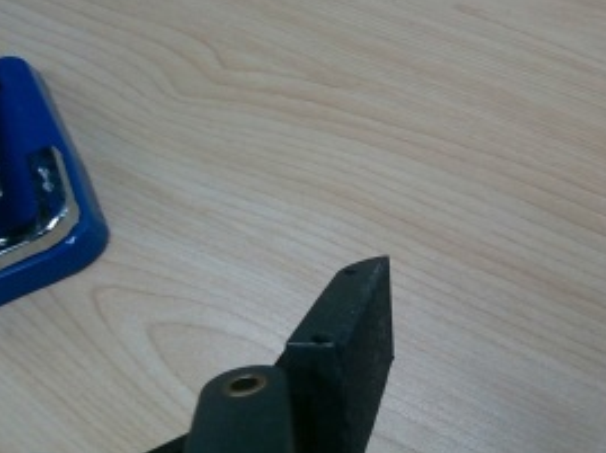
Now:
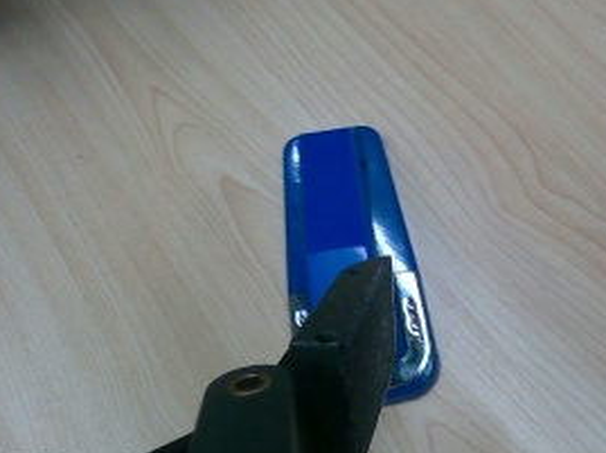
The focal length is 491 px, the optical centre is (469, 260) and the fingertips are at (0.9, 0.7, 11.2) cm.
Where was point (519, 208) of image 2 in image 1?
[199, 89]
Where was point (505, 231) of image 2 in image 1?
[184, 109]
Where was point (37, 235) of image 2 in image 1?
out of view
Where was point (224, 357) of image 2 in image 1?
out of view
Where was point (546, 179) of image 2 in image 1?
[228, 62]
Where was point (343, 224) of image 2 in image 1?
out of view
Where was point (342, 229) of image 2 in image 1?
out of view
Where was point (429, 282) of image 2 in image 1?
[94, 169]
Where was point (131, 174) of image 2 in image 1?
out of view
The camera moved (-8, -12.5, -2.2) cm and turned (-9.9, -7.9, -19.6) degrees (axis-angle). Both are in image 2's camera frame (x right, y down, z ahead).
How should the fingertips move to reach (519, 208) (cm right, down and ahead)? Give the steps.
Match in image 1: (199, 89)
Lens distortion: small
Without the rotation = (199, 89) rotated by (9.9, 7.9, 19.6) degrees = (348, -74)
Disparity in y = -74 - 208 = -282 px
Pixels from centre = -74 - 260 = -334 px
Depth = (focal length * move down - pixels from centre * move ahead) / disparity = (491 * (-12.5) - (-334) * (-2.2)) / (-282) = (-6137.5 - 734.8) / (-282) = -6872.3 / (-282) = 24.4 cm
Right of the camera = (x - centre x) * depth / focal length = (519 - 469) * 24.4 / 491 = 2.5 cm
Down from the camera = (y - centre y) * depth / focal length = (208 - 260) * 24.4 / 491 = -2.6 cm
From the fingertips = (right, down, depth) - fingertips = (2.5, -2.6, 24.4) - (0.9, 0.7, 11.2) = (1.6, -3.3, 13.2) cm
Between the fingers? no
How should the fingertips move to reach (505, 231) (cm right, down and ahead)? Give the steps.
Match in image 1: (184, 109)
Lens distortion: small
Without the rotation = (184, 109) rotated by (9.9, 7.9, 19.6) degrees = (329, -56)
Disparity in y = -56 - 231 = -287 px
Pixels from centre = -56 - 260 = -316 px
Depth = (focal length * move down - pixels from centre * move ahead) / disparity = (491 * (-12.5) - (-316) * (-2.2)) / (-287) = (-6137.5 - 695.2) / (-287) = -6832.7 / (-287) = 23.8 cm
Right of the camera = (x - centre x) * depth / focal length = (505 - 469) * 23.8 / 491 = 1.7 cm
Down from the camera = (y - centre y) * depth / focal length = (231 - 260) * 23.8 / 491 = -1.4 cm
From the fingertips = (right, down, depth) - fingertips = (1.7, -1.4, 23.8) - (0.9, 0.7, 11.2) = (0.8, -2.1, 12.6) cm
Between the fingers? no
